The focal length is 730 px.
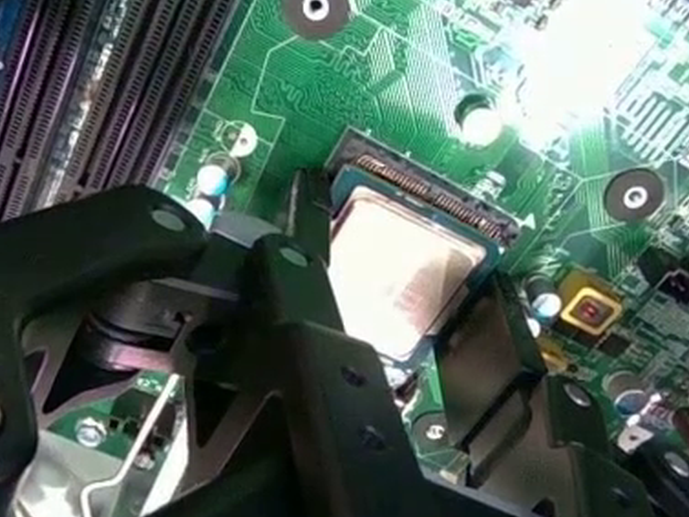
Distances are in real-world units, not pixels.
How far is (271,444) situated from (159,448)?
0.099 metres

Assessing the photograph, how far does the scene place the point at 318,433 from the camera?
7.6cm

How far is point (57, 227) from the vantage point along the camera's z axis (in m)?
0.094

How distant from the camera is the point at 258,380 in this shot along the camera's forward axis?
0.094 meters

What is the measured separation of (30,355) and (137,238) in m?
0.022

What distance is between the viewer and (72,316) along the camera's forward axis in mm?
90

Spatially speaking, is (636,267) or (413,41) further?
(636,267)

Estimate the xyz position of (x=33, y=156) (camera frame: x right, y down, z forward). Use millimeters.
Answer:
(-60, -20, 140)

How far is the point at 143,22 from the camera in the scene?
5.20 inches

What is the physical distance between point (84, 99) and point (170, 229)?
0.158 ft

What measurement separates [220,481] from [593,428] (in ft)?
0.219

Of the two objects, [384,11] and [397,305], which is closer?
[384,11]

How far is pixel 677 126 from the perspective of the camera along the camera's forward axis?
144 millimetres

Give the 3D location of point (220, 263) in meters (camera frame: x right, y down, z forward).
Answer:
(-0.019, 0.001, 0.113)

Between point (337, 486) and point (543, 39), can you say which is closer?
point (337, 486)

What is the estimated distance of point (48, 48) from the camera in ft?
0.429

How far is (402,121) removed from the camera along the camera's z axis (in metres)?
0.143
